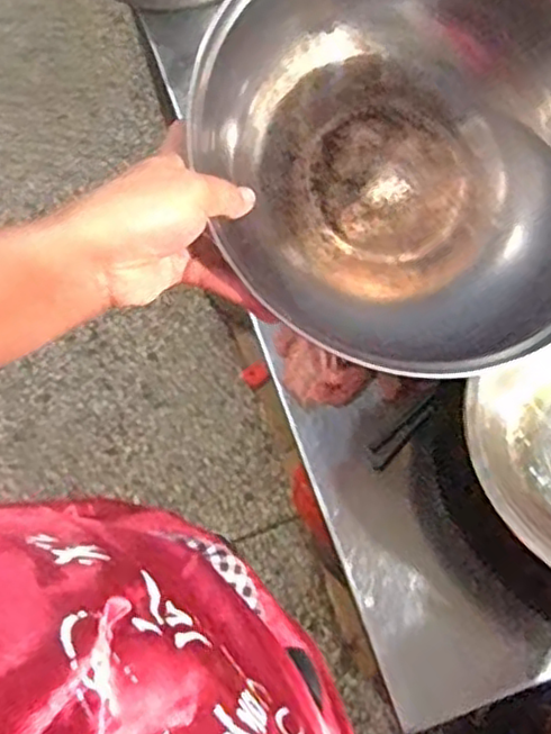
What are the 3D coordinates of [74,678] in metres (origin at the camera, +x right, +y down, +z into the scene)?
(-0.054, 0.083, 0.206)

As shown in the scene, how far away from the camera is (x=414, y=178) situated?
19.78 inches

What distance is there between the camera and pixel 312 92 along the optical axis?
49.0cm

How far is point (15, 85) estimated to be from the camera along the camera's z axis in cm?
182.8

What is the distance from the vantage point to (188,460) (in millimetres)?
1457

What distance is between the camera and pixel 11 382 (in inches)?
60.06

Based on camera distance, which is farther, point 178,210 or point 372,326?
point 372,326

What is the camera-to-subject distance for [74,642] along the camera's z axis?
216 millimetres

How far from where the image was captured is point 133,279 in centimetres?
36.9

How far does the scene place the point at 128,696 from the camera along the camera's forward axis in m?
0.235

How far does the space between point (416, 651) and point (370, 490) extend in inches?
5.16

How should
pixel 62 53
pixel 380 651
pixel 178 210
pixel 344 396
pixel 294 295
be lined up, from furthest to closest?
pixel 62 53, pixel 344 396, pixel 380 651, pixel 294 295, pixel 178 210

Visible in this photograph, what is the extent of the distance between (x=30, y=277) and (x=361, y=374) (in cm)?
37.9

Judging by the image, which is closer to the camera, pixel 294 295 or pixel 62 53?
pixel 294 295

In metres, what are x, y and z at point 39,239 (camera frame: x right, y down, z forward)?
(-0.109, -0.059, 0.341)

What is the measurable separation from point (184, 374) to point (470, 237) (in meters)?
1.082

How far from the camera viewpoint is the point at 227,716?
0.826 ft

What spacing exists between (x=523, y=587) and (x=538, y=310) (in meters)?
0.253

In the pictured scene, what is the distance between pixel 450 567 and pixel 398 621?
0.200 ft

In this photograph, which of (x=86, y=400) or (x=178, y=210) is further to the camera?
(x=86, y=400)

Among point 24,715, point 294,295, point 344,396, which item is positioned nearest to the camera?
point 24,715

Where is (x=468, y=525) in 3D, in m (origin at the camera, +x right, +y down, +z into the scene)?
(0.160, 0.131, 0.625)

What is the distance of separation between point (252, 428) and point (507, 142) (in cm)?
100.1
